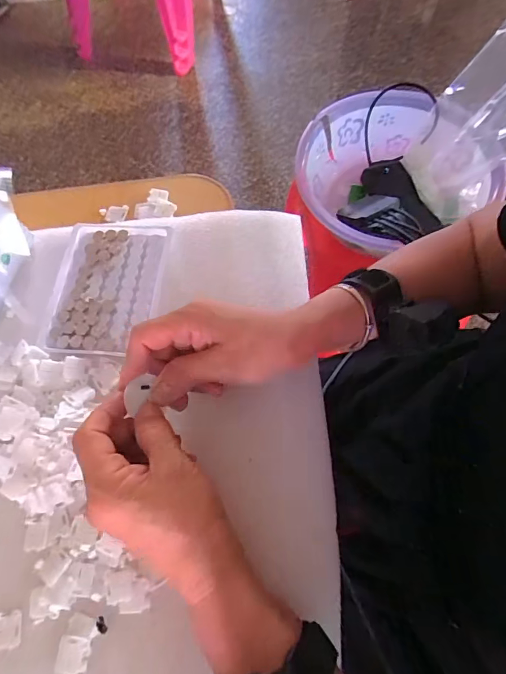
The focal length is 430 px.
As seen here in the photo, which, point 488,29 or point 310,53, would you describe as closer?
point 310,53

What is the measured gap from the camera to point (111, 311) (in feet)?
1.194

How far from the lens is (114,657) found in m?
0.274

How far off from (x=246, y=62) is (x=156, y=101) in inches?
15.03

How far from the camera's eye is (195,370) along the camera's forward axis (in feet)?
0.916

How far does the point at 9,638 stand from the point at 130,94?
1687mm

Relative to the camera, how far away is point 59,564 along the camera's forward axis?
289 millimetres

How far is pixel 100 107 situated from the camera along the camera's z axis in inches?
58.85

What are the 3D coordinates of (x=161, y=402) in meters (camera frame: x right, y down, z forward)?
(-0.063, 0.045, 0.294)

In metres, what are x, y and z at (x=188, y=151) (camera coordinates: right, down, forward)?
(-0.209, -0.605, 1.389)

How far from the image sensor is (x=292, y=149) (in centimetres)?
139.1

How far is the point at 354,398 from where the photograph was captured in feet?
1.501

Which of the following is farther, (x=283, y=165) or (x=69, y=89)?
(x=69, y=89)

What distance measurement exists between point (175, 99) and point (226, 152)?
12.72 inches

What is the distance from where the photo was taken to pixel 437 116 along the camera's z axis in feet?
2.208

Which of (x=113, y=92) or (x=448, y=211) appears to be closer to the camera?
(x=448, y=211)

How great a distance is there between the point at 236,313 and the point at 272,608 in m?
0.180

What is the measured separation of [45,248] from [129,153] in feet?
3.833

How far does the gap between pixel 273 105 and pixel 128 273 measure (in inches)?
52.68

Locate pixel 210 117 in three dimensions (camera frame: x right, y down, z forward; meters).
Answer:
(-0.149, -0.767, 1.486)

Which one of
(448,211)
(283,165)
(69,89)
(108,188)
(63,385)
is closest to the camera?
(63,385)

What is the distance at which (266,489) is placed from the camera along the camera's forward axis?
1.017 ft

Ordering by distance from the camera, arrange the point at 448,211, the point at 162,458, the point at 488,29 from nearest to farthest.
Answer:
the point at 162,458 → the point at 448,211 → the point at 488,29
